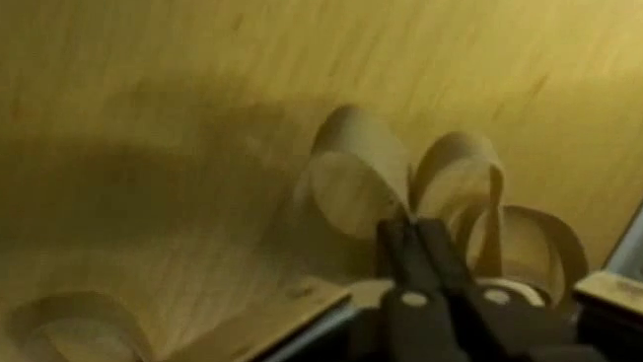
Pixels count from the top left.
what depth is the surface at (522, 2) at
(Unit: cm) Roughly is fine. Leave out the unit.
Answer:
20
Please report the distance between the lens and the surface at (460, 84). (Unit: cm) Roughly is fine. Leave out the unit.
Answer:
21
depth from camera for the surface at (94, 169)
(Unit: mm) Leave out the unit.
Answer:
214
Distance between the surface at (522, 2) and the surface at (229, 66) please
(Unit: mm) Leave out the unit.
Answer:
82
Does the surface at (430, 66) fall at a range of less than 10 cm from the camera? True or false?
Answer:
false
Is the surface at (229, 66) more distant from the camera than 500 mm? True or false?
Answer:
false
